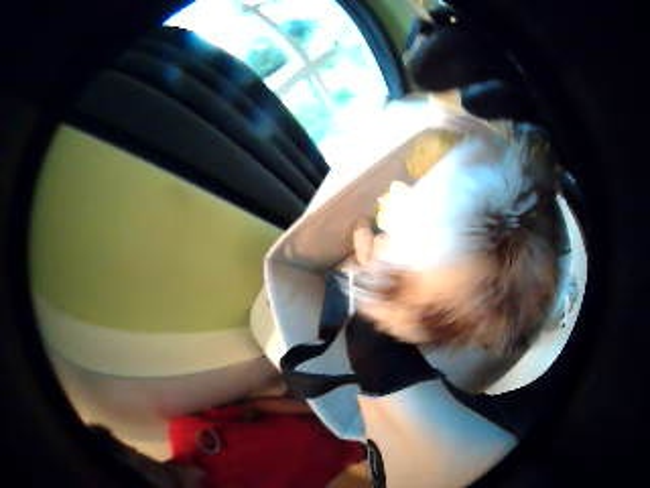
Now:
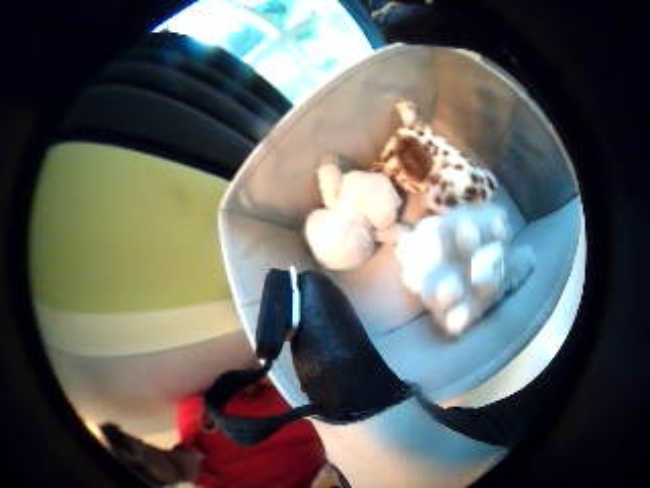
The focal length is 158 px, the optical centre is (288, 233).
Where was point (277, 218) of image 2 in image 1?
[309, 267]
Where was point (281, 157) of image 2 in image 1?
[327, 217]
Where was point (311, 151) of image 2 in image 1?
[351, 213]
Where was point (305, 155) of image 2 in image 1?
[346, 216]
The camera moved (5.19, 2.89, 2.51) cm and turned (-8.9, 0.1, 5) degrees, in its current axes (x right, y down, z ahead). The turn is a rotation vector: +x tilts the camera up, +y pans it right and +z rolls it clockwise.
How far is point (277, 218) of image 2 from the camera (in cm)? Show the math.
Match in image 1: (309, 267)
Lens distortion: small
Corrected for the turn = (309, 267) rotated by (8.9, -0.1, -5) degrees = (310, 240)
Parallax in x = 310 − 277 = 33 px
Pixels from centre = 310 − 288 = 22 px
Depth = (focal length × move right − pixels from centre × move ahead) / parallax = (158 × 5.19 − 22 × 2.51) / 33 = (820.02 − 55.22) / 33 = 764.8 / 33 = 23.2 cm
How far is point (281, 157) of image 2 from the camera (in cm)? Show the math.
Match in image 1: (327, 217)
Lens distortion: small
Corrected for the turn = (327, 217) rotated by (8.9, -0.1, -5) degrees = (325, 188)
Parallax in x = 325 − 281 = 44 px
Pixels from centre = 325 − 288 = 37 px
Depth = (focal length × move right − pixels from centre × move ahead) / parallax = (158 × 5.19 − 37 × 2.51) / 44 = (820.02 − 92.87) / 44 = 727.15 / 44 = 16.5 cm
